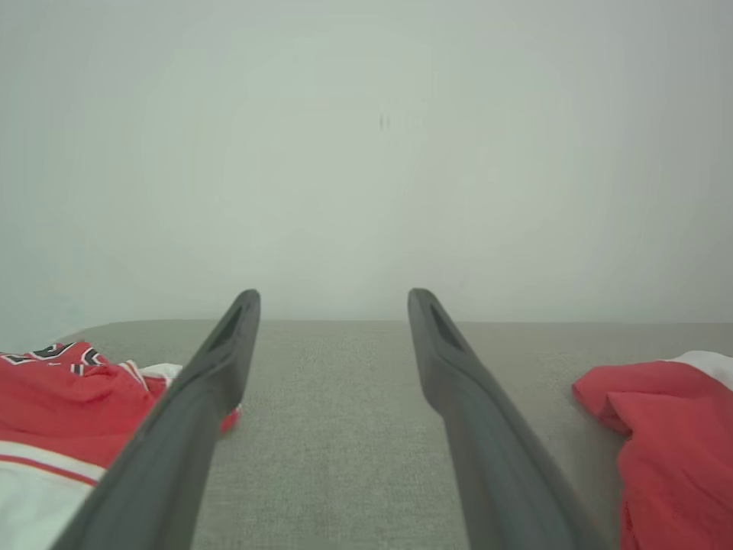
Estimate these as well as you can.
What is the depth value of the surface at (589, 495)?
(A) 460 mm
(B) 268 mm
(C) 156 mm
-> (B)
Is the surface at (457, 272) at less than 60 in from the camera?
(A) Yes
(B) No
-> (A)
